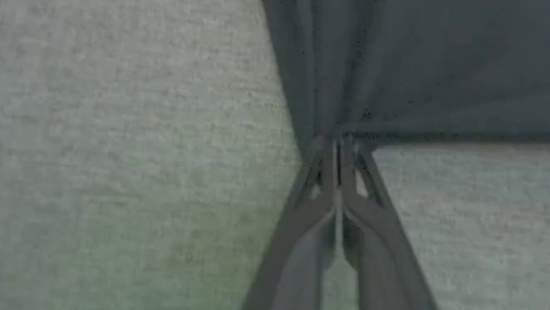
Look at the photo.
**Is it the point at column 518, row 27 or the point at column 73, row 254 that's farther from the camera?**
the point at column 518, row 27

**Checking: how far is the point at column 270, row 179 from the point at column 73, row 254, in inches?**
about 2.0 inches

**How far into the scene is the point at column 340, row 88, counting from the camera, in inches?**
about 4.7 inches

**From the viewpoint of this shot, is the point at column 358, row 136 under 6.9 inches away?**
yep

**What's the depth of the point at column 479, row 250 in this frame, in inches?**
about 4.2 inches

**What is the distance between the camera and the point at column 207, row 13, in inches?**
about 4.8 inches

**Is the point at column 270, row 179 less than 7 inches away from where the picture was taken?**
yep

